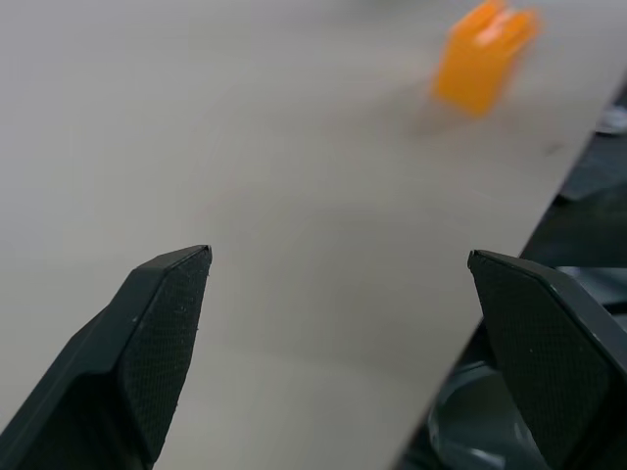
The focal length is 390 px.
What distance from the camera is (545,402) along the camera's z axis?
70mm

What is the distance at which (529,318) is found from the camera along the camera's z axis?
0.248 feet

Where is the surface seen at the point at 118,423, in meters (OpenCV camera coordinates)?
(-0.031, 0.030, 0.060)

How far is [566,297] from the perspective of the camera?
6.8 centimetres

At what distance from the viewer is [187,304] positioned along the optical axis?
0.083 meters

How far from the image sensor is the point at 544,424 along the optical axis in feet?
0.228

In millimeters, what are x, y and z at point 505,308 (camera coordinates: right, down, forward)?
(43, 16, 86)

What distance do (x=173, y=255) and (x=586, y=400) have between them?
0.086 m

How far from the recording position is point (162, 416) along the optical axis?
0.071 m

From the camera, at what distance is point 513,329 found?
0.081m

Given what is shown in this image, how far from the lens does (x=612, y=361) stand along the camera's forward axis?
5.7 cm

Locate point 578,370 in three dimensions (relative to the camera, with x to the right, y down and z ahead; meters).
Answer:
(0.043, 0.022, 0.063)

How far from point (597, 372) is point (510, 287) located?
26 mm

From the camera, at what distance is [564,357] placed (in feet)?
0.215

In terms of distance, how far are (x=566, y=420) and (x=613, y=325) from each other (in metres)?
0.018

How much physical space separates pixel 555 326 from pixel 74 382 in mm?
79
